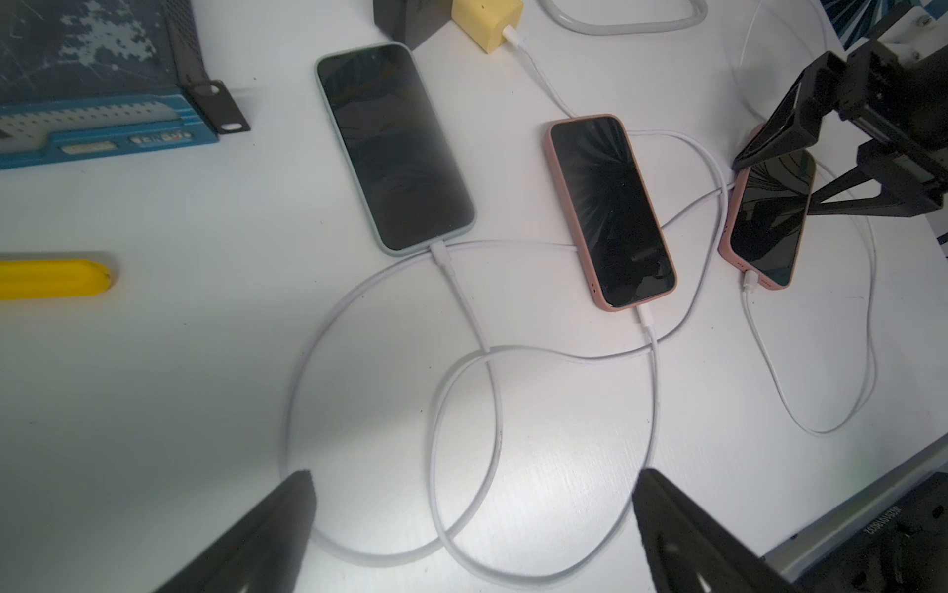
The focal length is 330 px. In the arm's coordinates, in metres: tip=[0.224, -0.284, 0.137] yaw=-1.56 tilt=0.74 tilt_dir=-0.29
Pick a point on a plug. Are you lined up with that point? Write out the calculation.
Plug: pixel (479, 23)
Going straight down, the gripper lands at: (422, 426)
Error right in the image ≈ 0.034 m
Error up in the image ≈ 0.288 m
Image right, in the arm's axes = (cos(yaw), sin(yaw)) = (cos(-1.56), sin(-1.56)) = (0.011, -1.000)
Image up, in the arm's axes = (-sin(yaw), cos(yaw)) = (1.000, 0.011)
Move = error right * image right + error up * image up = 0.034 * (0.011, -1.000) + 0.288 * (1.000, 0.011) = (0.288, -0.031) m
New position = tip + move = (0.224, -0.284) + (0.288, -0.031) = (0.512, -0.315) m
Distance to move = sqrt(0.288^2 + (-0.031)^2) = 0.290 m
Lined up (within 0.02 m)? 0.290 >= 0.02, so no
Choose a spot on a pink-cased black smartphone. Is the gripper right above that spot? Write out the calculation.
Pink-cased black smartphone: pixel (600, 186)
Going straight down, the gripper lands at: (422, 426)
Error right in the image ≈ 0.135 m
Error up in the image ≈ 0.168 m
Image right, in the arm's axes = (cos(yaw), sin(yaw)) = (cos(-1.56), sin(-1.56)) = (0.011, -1.000)
Image up, in the arm's axes = (-sin(yaw), cos(yaw)) = (1.000, 0.011)
Move = error right * image right + error up * image up = 0.135 * (0.011, -1.000) + 0.168 * (1.000, 0.011) = (0.169, -0.133) m
New position = tip + move = (0.224, -0.284) + (0.169, -0.133) = (0.393, -0.417) m
Distance to move = sqrt(0.169^2 + (-0.133)^2) = 0.215 m
Lined up (within 0.02 m)? 0.215 >= 0.02, so no
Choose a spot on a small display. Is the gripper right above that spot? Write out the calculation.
Small display: pixel (393, 139)
Going straight down, the gripper lands at: (422, 426)
Error right in the image ≈ -0.028 m
Error up in the image ≈ 0.184 m
Image right, in the arm's axes = (cos(yaw), sin(yaw)) = (cos(-1.56), sin(-1.56)) = (0.011, -1.000)
Image up, in the arm's axes = (-sin(yaw), cos(yaw)) = (1.000, 0.011)
Move = error right * image right + error up * image up = -0.028 * (0.011, -1.000) + 0.184 * (1.000, 0.011) = (0.184, 0.030) m
New position = tip + move = (0.224, -0.284) + (0.184, 0.030) = (0.408, -0.254) m
Distance to move = sqrt(0.184^2 + 0.030^2) = 0.186 m
Lined up (within 0.02 m)? 0.186 >= 0.02, so no
